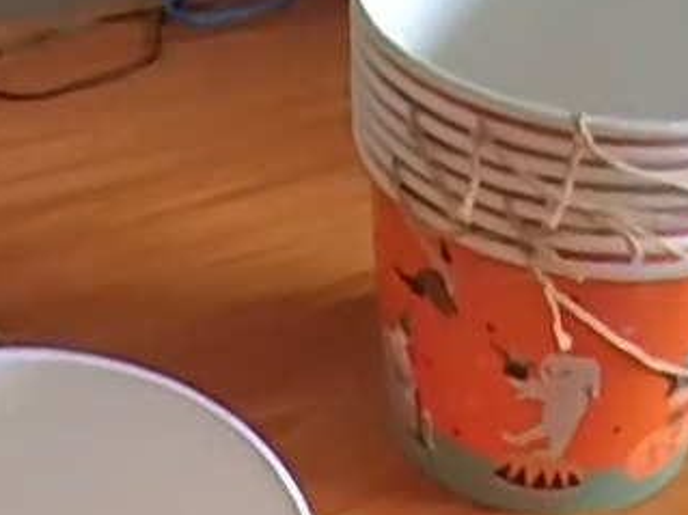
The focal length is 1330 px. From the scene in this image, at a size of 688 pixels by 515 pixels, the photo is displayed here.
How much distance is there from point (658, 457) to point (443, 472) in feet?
0.27

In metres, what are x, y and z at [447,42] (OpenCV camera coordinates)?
(0.039, -0.081, 0.502)

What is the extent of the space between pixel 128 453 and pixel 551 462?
0.16m

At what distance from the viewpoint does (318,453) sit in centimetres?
52.8

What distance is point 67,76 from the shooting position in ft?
2.36

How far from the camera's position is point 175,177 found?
0.67 m

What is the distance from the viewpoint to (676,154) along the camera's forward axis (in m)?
0.37

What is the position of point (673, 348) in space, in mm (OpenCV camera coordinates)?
(111, 30, 441)

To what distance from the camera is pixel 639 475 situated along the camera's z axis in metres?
0.49

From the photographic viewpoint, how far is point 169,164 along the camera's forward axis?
671mm

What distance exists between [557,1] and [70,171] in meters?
0.27

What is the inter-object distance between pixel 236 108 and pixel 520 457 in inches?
11.64

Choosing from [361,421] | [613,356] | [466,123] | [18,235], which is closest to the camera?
[466,123]

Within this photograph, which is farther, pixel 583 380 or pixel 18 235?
pixel 18 235

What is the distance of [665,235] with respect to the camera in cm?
39.2

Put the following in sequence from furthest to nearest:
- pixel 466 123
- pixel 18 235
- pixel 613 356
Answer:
pixel 18 235 > pixel 613 356 > pixel 466 123

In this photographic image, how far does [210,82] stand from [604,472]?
33.6 centimetres

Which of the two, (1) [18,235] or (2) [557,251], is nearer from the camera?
(2) [557,251]

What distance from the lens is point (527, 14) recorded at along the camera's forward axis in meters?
0.51

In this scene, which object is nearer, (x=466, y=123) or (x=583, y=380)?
(x=466, y=123)

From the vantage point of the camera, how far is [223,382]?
56.8cm

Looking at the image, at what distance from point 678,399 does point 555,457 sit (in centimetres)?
4.9

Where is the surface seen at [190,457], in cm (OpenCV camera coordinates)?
(-4.8, 6.3, 41.5)
